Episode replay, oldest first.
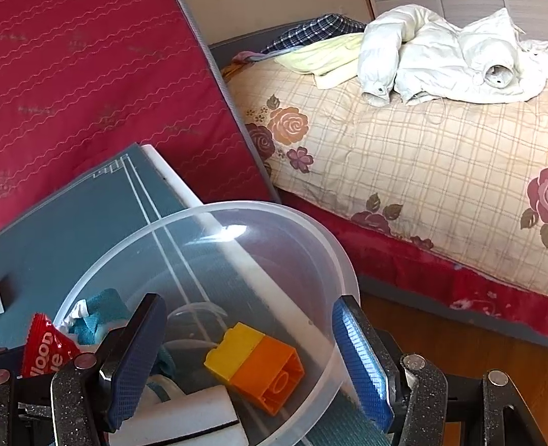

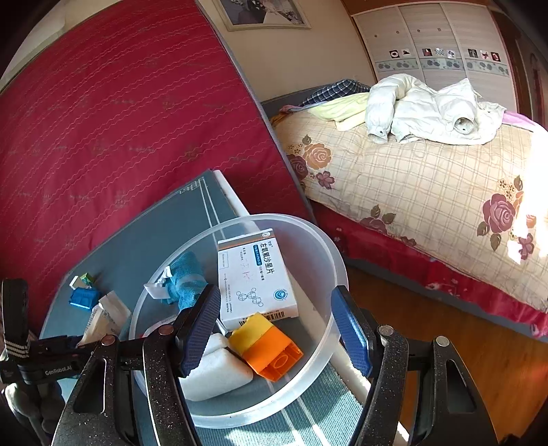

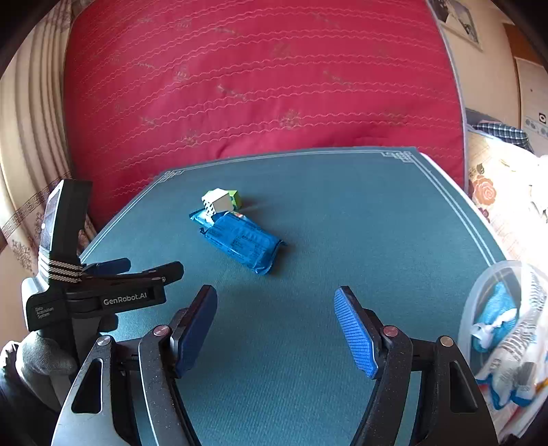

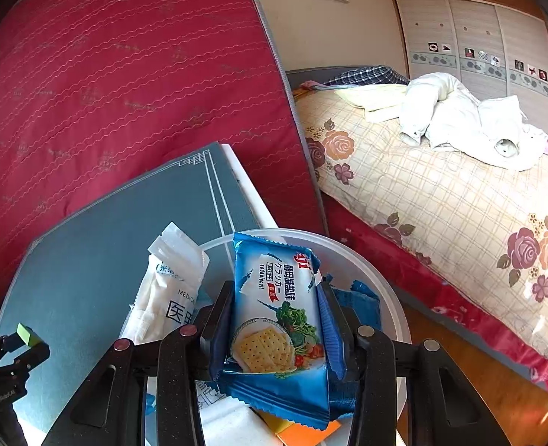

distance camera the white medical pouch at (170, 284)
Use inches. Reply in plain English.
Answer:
It's 5.7 in away.
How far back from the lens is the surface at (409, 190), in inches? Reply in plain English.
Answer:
Roughly 26.1 in from the viewpoint.
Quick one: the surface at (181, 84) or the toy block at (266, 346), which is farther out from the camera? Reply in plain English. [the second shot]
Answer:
the surface at (181, 84)
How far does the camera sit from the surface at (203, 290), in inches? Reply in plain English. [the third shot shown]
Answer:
About 4.2 in from the camera.
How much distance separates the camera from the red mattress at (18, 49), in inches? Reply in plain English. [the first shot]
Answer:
It's about 19.6 in away.
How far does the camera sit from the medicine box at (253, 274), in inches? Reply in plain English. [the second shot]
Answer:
Somewhere near 7.4 in.
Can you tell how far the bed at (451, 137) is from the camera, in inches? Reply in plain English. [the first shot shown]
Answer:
Depth: 26.6 in.
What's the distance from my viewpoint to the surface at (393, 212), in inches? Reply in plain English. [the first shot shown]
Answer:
The camera is 31.0 in from the surface at (393, 212).
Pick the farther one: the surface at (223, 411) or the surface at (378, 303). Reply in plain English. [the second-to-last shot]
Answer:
It would be the surface at (378, 303).
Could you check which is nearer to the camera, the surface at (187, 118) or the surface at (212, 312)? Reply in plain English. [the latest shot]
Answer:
The surface at (212, 312) is nearer the lens.
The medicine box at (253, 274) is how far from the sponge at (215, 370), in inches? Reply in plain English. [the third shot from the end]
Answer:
Estimated: 3.6 in.
